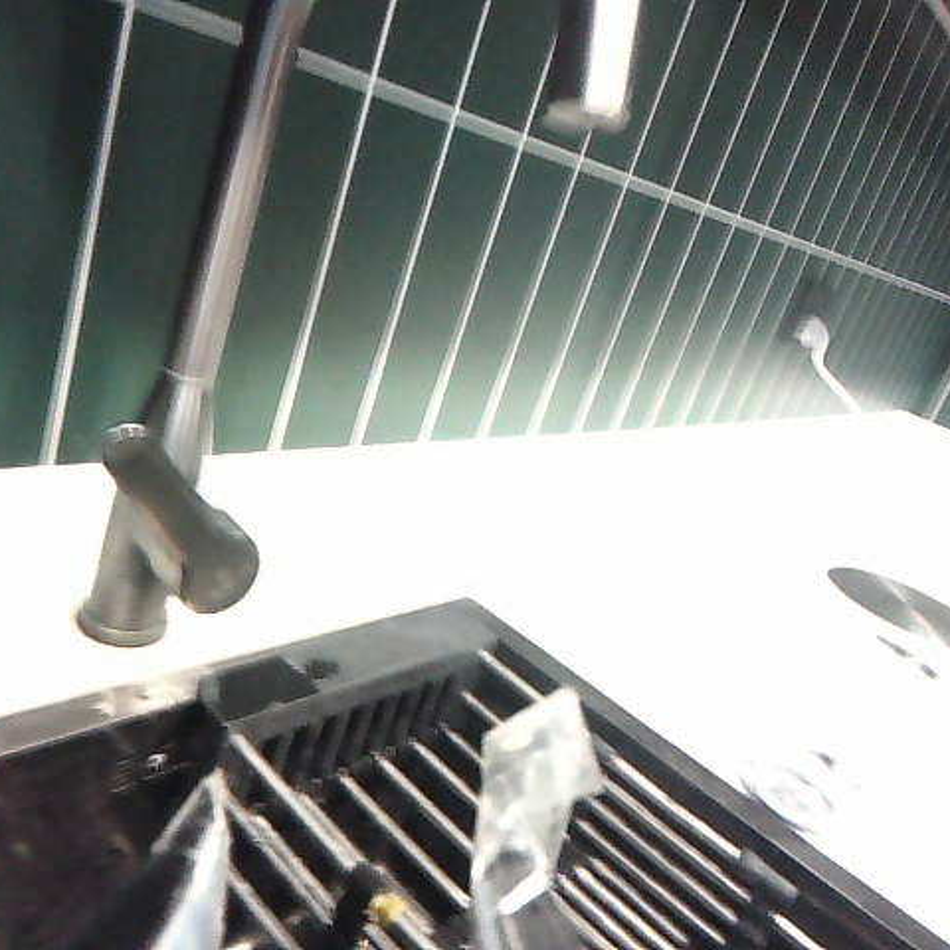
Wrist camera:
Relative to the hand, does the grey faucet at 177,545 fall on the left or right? left
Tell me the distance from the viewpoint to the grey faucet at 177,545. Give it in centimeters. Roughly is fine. 38 cm
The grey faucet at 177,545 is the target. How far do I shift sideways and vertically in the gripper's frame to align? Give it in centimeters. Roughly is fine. 10 cm left / 13 cm down
